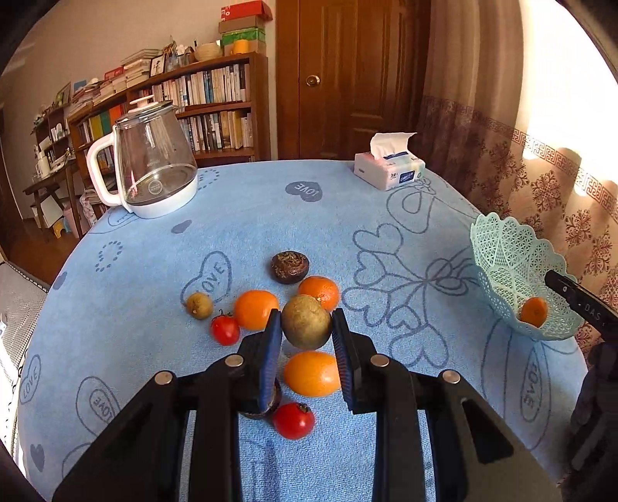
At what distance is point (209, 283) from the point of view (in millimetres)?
249

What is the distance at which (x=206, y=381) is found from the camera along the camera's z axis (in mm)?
63

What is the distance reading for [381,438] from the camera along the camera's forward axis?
4.6cm

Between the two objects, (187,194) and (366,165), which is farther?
(366,165)

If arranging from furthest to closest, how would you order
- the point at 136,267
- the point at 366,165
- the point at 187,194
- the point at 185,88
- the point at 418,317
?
the point at 185,88 > the point at 366,165 > the point at 187,194 > the point at 136,267 > the point at 418,317

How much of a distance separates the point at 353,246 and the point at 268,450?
9.55 inches

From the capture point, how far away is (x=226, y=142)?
45.07 inches

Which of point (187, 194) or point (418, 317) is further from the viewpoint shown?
point (187, 194)

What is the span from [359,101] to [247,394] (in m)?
1.393

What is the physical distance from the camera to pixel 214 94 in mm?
965

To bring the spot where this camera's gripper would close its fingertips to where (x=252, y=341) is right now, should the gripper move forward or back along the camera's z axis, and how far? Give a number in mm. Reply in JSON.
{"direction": "back", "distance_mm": 40}

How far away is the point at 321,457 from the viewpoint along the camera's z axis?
0.126 meters

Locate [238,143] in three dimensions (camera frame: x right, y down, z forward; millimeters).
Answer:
(-365, -591, 1131)

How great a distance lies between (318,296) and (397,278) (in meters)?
0.105

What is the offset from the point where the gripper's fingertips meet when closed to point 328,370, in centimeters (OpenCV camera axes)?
(1.6, 4.8, 2.5)

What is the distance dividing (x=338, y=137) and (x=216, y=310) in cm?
128.4

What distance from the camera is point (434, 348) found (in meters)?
0.191

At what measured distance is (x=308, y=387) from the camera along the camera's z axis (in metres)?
0.150

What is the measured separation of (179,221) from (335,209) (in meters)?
0.245

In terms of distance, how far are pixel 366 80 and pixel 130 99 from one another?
1365 mm

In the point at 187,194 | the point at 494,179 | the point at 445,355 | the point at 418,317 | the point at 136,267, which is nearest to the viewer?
the point at 445,355

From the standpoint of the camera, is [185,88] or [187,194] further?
[185,88]

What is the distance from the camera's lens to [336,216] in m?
0.345

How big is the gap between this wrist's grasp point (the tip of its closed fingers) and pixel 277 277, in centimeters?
12.0

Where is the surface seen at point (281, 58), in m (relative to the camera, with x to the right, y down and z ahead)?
(-0.135, -1.064, 0.957)

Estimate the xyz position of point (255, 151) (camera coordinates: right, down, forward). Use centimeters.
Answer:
(-26.3, -52.7, 112.3)

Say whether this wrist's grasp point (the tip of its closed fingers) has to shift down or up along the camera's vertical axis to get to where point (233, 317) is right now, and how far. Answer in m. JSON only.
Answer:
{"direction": "down", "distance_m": 0.021}
